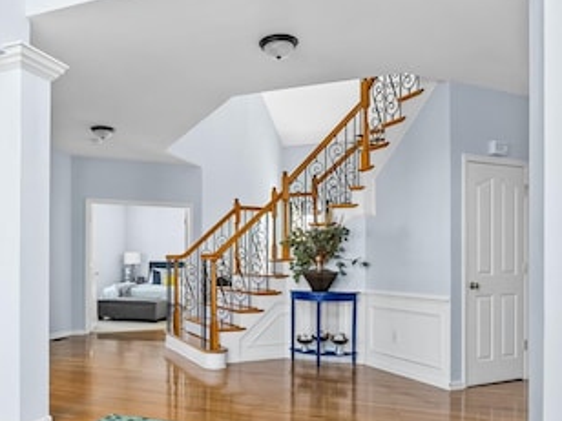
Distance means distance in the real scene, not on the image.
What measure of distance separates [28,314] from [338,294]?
314cm

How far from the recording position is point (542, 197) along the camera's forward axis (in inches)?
85.9

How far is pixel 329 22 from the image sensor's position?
10.9ft

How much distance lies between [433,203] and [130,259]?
828 cm

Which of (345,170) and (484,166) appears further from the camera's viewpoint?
(345,170)

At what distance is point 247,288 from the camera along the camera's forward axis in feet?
19.0

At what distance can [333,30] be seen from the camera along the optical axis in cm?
344

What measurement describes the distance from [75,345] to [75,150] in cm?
282

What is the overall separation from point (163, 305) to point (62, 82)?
17.1 feet

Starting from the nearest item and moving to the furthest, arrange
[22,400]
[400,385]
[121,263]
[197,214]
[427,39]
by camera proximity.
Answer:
[22,400] → [427,39] → [400,385] → [197,214] → [121,263]

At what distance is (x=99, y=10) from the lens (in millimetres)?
3044

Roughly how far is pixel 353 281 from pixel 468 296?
4.16 ft

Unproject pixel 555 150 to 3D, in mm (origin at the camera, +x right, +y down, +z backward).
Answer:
(1112, -229, -2157)

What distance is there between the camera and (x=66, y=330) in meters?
6.84

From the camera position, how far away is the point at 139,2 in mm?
2971

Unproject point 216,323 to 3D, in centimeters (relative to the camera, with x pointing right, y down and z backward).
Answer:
(-73, 126, -516)

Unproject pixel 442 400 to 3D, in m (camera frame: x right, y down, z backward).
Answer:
(1.32, 1.59, -4.01)

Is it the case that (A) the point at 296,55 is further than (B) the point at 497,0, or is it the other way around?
(A) the point at 296,55

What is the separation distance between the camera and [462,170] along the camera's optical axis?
465 cm

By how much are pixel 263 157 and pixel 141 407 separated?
607 centimetres

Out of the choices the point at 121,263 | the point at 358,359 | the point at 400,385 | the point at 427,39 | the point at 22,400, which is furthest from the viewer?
the point at 121,263

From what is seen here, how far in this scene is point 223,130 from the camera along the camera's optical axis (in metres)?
8.09
